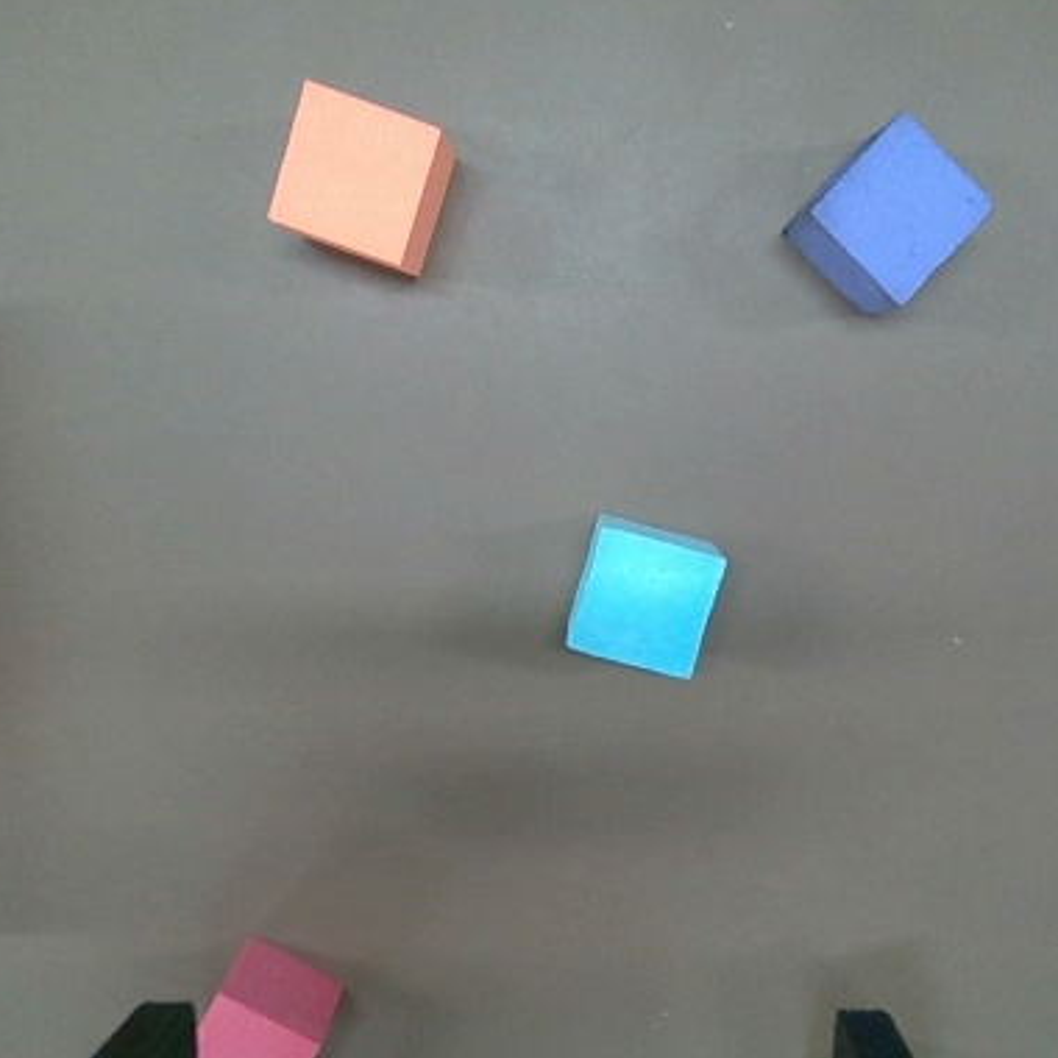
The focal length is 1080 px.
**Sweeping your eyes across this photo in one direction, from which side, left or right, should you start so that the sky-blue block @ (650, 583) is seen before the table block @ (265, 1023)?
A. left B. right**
B

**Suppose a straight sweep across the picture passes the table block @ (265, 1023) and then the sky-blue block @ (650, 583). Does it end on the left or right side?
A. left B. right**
B

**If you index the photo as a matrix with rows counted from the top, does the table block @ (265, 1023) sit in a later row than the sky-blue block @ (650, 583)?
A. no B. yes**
B

